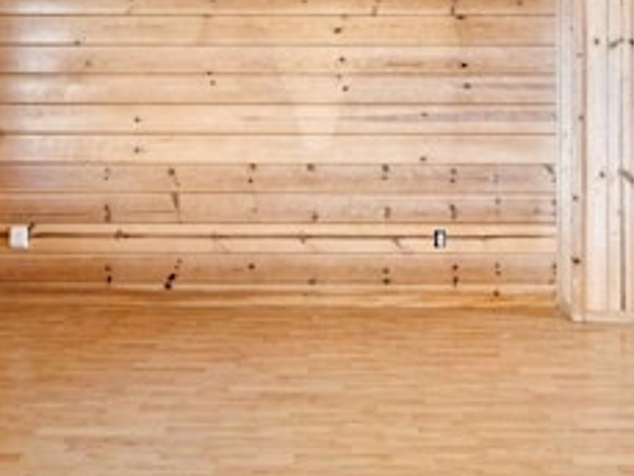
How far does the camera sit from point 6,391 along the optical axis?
11.5ft

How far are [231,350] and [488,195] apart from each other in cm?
158

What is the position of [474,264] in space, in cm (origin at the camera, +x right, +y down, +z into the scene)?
(79, 12, 487)

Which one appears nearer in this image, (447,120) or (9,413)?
(9,413)

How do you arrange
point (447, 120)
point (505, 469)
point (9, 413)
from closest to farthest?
point (505, 469) → point (9, 413) → point (447, 120)

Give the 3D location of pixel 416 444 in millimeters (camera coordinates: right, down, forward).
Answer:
(295, 591, 2931)

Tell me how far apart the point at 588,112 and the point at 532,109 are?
39cm

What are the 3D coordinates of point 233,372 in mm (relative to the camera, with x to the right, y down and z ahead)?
(-305, 486, 3719)

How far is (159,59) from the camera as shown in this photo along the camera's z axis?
15.7 ft

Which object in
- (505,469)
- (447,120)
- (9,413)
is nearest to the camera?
(505,469)

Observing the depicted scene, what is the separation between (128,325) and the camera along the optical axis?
14.8 ft

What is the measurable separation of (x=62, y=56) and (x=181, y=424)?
240 centimetres

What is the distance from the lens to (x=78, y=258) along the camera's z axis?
495cm

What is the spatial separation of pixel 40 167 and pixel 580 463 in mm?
3156

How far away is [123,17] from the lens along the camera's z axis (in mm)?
4765

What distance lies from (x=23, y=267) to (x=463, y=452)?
9.40 ft

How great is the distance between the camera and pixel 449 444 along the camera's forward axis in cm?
293

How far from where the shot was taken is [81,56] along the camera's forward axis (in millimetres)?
4802

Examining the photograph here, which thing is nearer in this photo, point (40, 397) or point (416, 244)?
point (40, 397)

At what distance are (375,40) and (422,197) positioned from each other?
0.82m

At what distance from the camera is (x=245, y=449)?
2.89 metres

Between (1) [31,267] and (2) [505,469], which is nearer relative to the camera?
(2) [505,469]

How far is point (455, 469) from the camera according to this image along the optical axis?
273 cm
